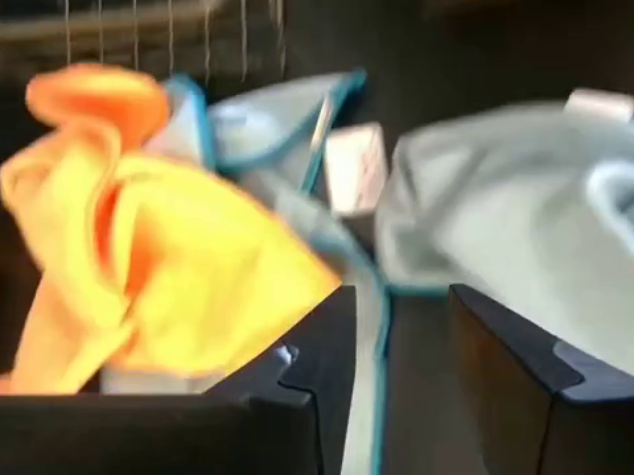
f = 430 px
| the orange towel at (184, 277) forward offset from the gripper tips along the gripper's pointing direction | 11.0 centimeters. |
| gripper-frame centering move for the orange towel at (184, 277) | Left: 11.1 centimeters and down: 4.4 centimeters. |
